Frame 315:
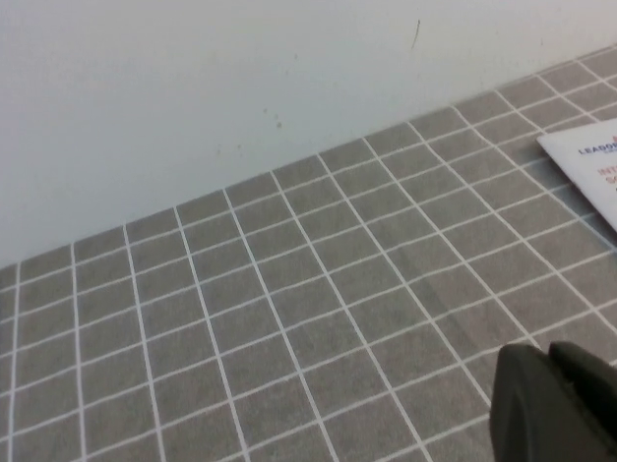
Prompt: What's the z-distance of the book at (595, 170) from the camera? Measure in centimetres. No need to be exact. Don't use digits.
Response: fifty-four centimetres

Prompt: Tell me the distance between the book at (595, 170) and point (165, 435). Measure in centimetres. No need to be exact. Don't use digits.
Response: forty-two centimetres

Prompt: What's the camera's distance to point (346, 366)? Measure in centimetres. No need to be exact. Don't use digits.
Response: forty-two centimetres

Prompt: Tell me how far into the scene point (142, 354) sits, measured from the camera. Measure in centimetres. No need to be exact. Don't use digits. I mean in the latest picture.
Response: forty-six centimetres

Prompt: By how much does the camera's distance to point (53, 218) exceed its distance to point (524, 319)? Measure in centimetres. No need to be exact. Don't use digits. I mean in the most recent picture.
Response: fourteen centimetres

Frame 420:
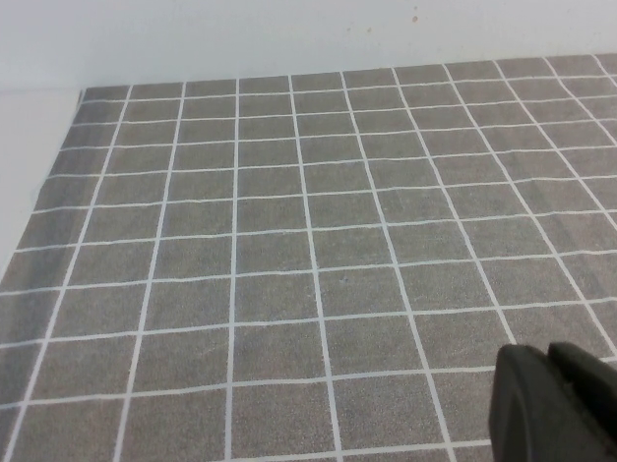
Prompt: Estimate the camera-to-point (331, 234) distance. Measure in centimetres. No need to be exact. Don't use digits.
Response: forty centimetres

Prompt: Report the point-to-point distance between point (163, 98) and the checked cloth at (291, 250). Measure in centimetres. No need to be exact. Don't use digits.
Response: twenty-six centimetres

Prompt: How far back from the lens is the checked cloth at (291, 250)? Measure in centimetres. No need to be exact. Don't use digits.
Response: thirty-nine centimetres

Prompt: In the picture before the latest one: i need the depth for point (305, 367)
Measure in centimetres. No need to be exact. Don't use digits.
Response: forty-two centimetres

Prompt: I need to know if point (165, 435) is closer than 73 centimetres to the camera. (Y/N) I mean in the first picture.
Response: Y

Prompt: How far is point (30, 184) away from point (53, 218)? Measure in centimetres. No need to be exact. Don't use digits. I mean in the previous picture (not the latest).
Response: four centimetres

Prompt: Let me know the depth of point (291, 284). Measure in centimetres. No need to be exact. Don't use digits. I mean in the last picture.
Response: thirty-seven centimetres

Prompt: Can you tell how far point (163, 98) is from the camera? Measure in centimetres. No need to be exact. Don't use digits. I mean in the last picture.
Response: fifty-seven centimetres

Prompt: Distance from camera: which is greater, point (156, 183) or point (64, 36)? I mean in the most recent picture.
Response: point (64, 36)

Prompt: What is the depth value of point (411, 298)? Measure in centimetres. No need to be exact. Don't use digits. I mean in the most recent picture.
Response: thirty-five centimetres

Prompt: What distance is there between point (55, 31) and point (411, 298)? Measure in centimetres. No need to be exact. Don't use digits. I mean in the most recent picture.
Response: forty-two centimetres

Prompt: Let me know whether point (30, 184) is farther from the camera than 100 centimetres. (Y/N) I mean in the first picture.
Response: N

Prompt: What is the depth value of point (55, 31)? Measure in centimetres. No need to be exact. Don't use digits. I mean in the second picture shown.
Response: fifty-five centimetres

